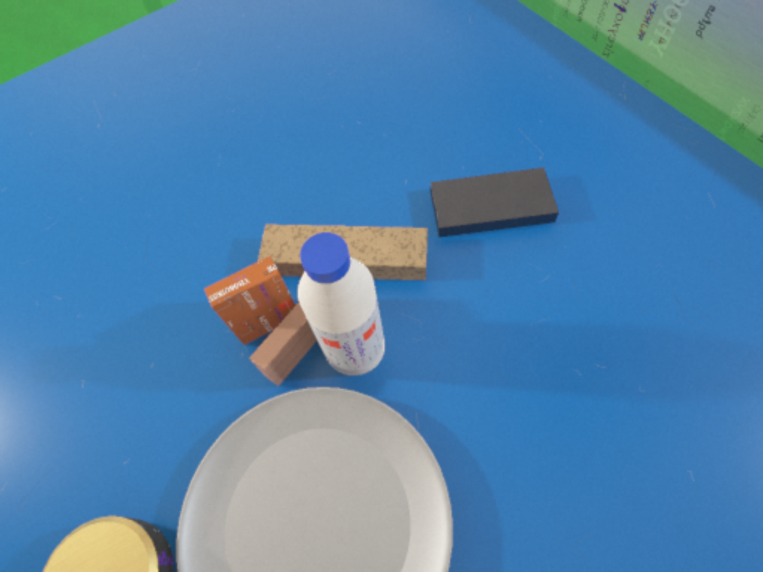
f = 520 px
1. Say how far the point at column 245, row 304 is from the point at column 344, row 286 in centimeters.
12.2
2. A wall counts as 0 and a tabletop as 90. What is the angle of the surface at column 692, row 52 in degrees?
0
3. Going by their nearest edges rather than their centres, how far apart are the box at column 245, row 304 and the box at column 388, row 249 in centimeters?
2.4
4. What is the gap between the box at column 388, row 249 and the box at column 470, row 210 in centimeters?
1.2
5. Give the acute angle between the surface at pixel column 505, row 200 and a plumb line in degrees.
90
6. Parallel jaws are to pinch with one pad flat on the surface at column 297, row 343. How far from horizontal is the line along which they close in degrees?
1
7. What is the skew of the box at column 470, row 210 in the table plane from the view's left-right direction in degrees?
6
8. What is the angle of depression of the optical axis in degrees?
62
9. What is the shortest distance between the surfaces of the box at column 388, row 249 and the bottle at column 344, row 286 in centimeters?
4.1
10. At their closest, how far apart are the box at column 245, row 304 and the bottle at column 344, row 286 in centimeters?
3.3
